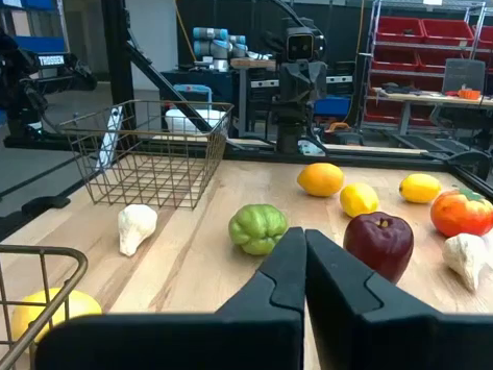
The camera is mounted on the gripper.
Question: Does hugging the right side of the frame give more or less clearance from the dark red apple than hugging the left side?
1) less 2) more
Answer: 1

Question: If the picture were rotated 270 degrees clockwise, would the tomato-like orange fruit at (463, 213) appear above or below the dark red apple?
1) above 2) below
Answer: 1

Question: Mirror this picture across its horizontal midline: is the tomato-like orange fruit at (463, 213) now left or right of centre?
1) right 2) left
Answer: 1

